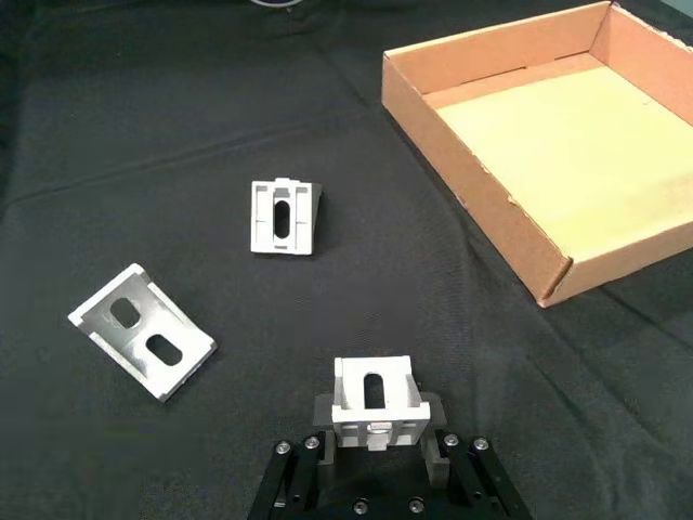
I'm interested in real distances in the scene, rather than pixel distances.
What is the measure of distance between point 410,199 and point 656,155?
7.15 inches

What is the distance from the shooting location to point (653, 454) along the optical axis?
0.601ft

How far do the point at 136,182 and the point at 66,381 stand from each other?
13.4 centimetres

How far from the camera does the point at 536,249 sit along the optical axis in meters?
0.212

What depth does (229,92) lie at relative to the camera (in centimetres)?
33.9

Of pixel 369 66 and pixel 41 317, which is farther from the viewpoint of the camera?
pixel 369 66

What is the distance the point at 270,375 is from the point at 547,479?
0.129m

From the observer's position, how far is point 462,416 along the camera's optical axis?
19.2 centimetres

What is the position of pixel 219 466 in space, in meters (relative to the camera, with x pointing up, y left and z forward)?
(-0.088, 0.054, 0.181)

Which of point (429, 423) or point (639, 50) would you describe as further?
point (639, 50)

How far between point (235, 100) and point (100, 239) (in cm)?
15.2

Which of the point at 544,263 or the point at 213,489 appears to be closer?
the point at 213,489

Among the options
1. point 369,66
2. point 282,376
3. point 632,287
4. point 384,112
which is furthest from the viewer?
point 369,66

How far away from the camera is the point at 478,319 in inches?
8.70

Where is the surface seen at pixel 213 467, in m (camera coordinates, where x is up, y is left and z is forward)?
(-0.088, 0.056, 0.180)

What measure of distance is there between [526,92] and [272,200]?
9.23 inches

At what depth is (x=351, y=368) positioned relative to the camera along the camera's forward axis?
164 mm

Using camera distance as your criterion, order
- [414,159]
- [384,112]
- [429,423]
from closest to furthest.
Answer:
1. [429,423]
2. [414,159]
3. [384,112]

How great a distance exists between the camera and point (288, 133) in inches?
12.15

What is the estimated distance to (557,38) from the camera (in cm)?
34.5

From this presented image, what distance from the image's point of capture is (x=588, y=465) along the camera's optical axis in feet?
0.592

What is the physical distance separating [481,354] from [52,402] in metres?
0.204

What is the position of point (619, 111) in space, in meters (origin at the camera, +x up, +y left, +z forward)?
(0.115, -0.211, 0.325)
